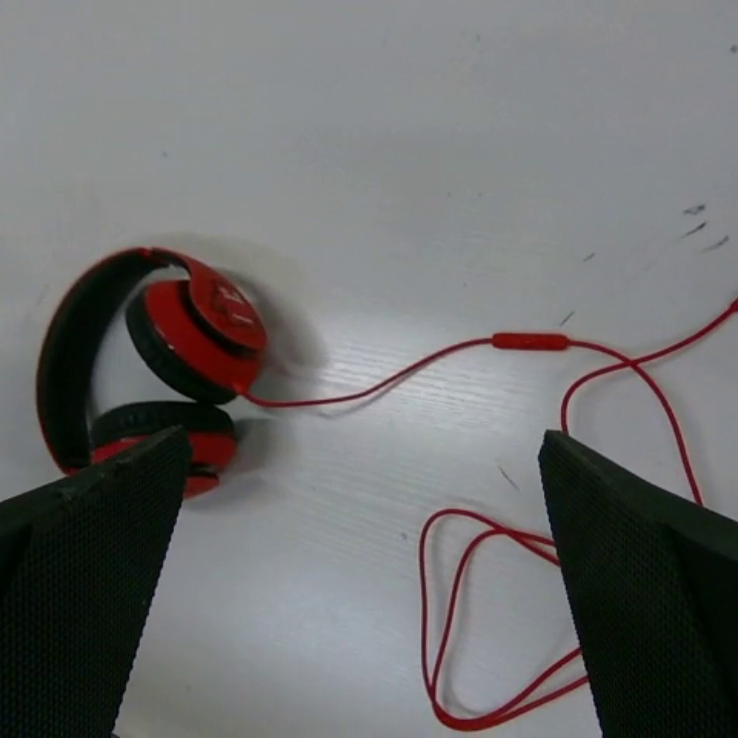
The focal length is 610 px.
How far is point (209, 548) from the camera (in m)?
0.41
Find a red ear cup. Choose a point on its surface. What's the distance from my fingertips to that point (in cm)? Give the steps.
Where the fingertips would meet: at (361, 442), depth ≈ 14.9 cm
Red ear cup: at (182, 349), depth ≈ 34.2 cm
Ahead = object depth - fingertip depth = 34.2 - 14.9 = 19.3 cm
Right of the fingertips ≈ -11.0 cm
Down from the fingertips ≈ -2.7 cm
Straight-line distance = √(ahead² + right² + down²) = √(19.3² + (-11.0)² + (-2.7)²) = 22.4 cm
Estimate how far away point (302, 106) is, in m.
0.43
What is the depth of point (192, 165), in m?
0.46
